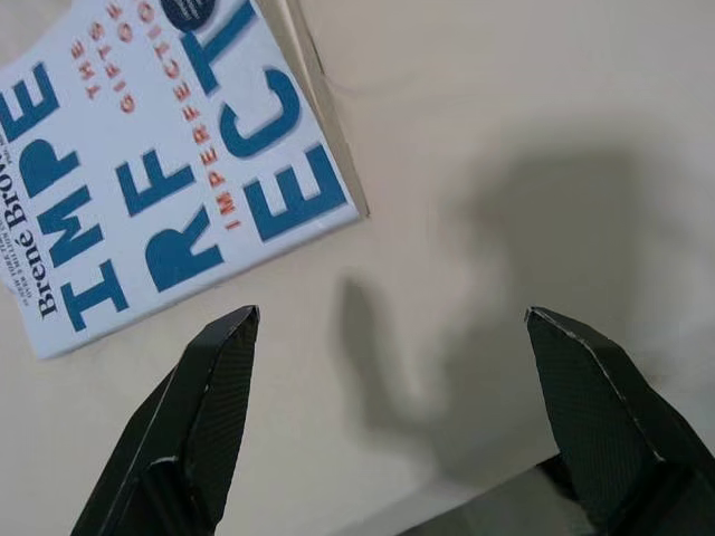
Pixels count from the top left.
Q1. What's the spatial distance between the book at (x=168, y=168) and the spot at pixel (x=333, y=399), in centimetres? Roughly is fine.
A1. Best guess: 11 centimetres.

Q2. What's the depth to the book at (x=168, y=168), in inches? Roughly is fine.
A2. Around 7 inches.

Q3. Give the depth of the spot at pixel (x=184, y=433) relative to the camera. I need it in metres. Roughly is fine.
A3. 0.07 metres from the camera.

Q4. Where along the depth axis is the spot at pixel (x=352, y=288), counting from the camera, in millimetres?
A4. Depth: 165 millimetres.

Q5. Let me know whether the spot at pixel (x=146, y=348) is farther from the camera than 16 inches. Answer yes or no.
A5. no

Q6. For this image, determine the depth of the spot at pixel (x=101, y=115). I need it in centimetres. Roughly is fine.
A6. The spot at pixel (x=101, y=115) sits about 20 centimetres away.

